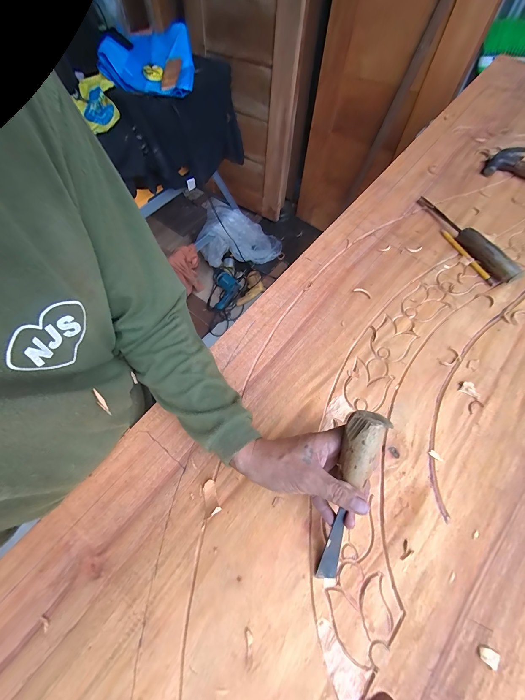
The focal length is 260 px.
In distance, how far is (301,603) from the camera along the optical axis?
12.06 inches

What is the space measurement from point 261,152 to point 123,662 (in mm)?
1916

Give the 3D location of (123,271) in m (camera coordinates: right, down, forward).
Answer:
(-0.145, -0.081, 0.274)

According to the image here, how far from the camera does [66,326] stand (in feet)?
0.759

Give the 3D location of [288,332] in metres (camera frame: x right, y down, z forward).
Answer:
(0.044, -0.029, 0.448)

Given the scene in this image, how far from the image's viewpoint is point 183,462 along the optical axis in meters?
0.371

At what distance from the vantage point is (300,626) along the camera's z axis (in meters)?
0.300

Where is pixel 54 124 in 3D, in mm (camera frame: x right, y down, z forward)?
(-144, -156, 183)

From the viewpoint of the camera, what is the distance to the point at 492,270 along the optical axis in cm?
47.2

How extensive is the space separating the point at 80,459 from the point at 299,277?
42.6 centimetres

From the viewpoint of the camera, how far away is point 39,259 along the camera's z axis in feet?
0.625

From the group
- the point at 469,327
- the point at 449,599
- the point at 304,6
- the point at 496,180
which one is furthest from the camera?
the point at 304,6

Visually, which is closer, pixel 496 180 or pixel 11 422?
pixel 11 422

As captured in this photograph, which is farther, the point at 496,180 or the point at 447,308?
the point at 496,180

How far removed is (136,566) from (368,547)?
0.287m

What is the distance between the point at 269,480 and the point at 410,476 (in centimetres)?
20.6

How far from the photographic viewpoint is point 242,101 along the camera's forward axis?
1369 millimetres

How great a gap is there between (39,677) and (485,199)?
101.9cm

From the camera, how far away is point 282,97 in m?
1.261

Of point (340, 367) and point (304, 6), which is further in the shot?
point (304, 6)

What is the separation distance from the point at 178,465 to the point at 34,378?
0.695ft

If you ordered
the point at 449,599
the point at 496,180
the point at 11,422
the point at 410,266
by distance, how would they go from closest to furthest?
the point at 11,422 < the point at 449,599 < the point at 410,266 < the point at 496,180

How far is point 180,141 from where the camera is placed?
39.76 inches
